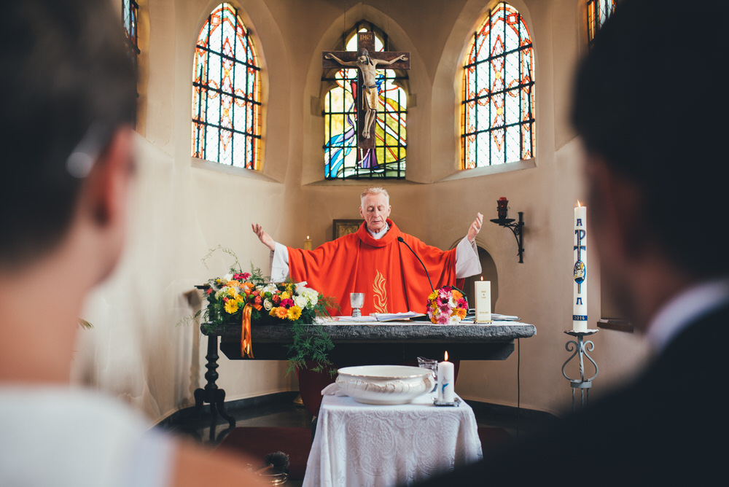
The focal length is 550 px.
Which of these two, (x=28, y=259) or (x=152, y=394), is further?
(x=152, y=394)

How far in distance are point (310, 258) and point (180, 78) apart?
2.82 m

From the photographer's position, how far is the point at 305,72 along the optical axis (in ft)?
24.7

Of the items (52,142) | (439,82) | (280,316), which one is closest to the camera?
(52,142)

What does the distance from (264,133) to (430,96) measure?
91.0 inches

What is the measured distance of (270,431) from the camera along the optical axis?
518 centimetres

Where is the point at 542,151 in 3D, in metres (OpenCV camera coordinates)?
(2.03, -1.05, 6.23)

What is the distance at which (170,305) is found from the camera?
5.65m

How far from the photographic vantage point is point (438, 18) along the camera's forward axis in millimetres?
7391

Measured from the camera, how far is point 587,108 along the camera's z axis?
51 centimetres

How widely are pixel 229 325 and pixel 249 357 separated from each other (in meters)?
0.22

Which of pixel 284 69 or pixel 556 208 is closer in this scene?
pixel 556 208

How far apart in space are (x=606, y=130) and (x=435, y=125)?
7.14 meters

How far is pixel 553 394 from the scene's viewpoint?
19.3 ft

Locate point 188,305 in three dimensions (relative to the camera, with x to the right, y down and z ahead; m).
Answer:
(-1.93, 0.68, 6.00)

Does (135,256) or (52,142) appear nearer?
(52,142)

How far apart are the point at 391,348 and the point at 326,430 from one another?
1263 mm

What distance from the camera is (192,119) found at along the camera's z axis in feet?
20.8

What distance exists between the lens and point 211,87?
6836 mm

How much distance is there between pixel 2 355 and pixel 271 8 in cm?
768

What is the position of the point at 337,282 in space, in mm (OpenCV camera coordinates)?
(-235, 335, 4695)

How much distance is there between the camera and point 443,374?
7.16 ft

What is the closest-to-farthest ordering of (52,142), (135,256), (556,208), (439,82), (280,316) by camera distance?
(52,142)
(280,316)
(135,256)
(556,208)
(439,82)
